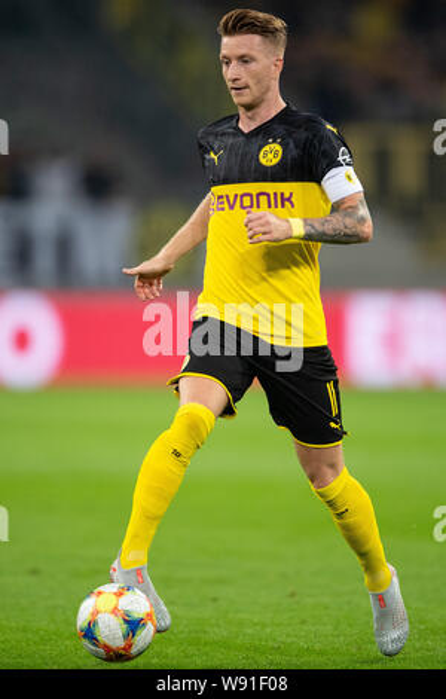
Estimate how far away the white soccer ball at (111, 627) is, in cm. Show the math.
Endpoints: (76, 622), (155, 622)
True size ≈ 26.4 cm
Apparent size = 155 - 76 = 79 px
Focal length ≈ 2370 px
Depth = focal length · true size / apparent size = 2370 · 26.4 / 79 = 792.0 cm
